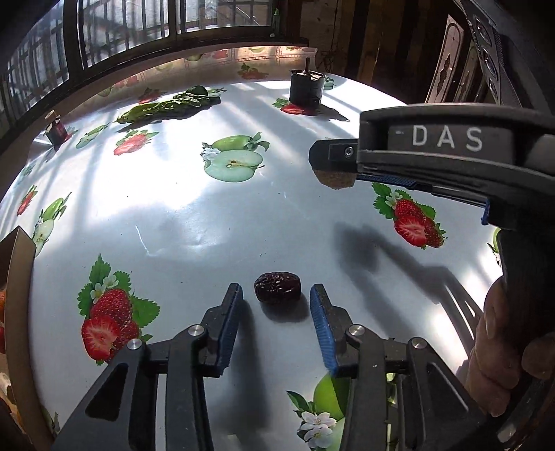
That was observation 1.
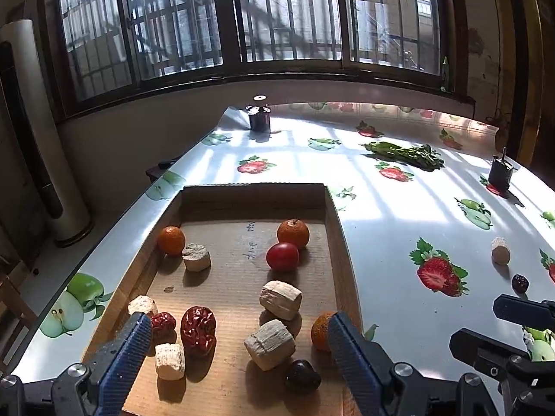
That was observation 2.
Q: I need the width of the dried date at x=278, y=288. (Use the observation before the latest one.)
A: 1.8 centimeters
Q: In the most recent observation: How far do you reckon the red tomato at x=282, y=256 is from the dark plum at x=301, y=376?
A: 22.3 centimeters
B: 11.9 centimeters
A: B
